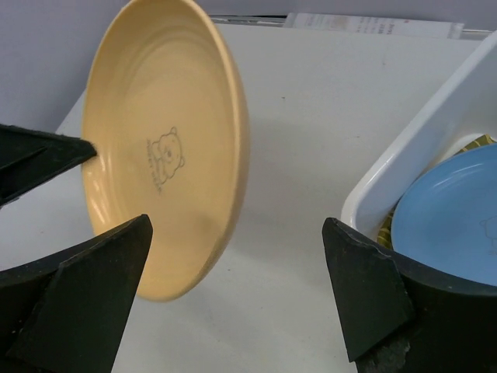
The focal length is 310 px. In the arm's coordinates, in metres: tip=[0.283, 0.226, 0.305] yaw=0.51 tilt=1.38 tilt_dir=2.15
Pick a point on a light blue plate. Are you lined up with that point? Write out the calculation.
Light blue plate: at (450, 210)
Where the gripper would land if it went straight down: (312, 301)
Error right in the image ≈ 0.163 m
Error up in the image ≈ 0.080 m
Image right, in the arm's axes = (cos(yaw), sin(yaw)) = (cos(0.51), sin(0.51)) = (0.873, 0.488)
Image up, in the arm's axes = (-sin(yaw), cos(yaw)) = (-0.488, 0.873)
Move = error right * image right + error up * image up = 0.163 * (0.873, 0.488) + 0.080 * (-0.488, 0.873) = (0.103, 0.149) m
Target = tip + move = (0.283, 0.226) + (0.103, 0.149) = (0.386, 0.375) m
Length of the move = sqrt(0.103^2 + 0.149^2) = 0.181 m
Lined up (within 0.02 m)? 0.181 >= 0.02, so no
